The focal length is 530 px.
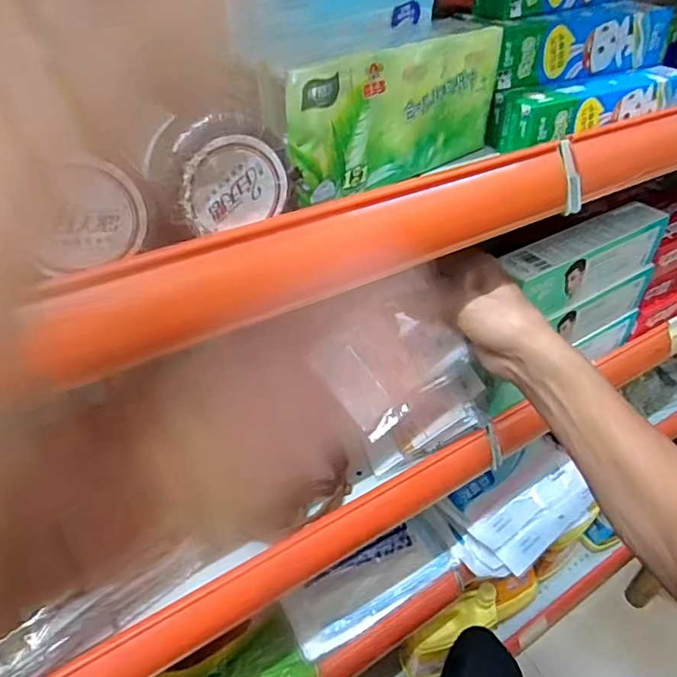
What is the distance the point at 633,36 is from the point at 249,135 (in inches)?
11.63

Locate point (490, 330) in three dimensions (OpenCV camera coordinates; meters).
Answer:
(0.101, -0.005, 0.348)

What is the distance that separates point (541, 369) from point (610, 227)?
0.23m

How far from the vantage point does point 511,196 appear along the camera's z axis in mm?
328

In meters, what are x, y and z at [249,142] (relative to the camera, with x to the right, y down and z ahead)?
(-0.037, -0.081, 0.225)

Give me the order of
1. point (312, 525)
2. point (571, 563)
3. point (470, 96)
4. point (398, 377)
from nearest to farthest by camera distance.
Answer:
point (470, 96) → point (398, 377) → point (312, 525) → point (571, 563)

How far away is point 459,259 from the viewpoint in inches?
14.89

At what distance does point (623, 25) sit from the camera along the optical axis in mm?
346

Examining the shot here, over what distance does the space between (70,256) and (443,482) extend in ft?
1.29

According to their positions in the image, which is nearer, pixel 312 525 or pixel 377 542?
pixel 312 525

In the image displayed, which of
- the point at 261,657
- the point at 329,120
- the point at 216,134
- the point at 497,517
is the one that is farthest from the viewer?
the point at 497,517

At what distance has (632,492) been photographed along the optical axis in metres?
0.33

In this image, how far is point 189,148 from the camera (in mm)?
213

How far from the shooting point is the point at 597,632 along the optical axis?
1.09 metres

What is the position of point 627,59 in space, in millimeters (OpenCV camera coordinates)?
(202, -195, 364)

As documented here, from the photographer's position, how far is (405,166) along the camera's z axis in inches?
12.06

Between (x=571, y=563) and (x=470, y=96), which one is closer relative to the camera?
(x=470, y=96)

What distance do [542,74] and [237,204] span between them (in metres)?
0.24

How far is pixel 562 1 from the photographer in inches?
13.86

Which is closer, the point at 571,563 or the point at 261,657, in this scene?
the point at 261,657

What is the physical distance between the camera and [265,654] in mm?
599

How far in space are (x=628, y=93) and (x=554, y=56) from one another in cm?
5.4

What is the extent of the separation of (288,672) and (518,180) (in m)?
0.57
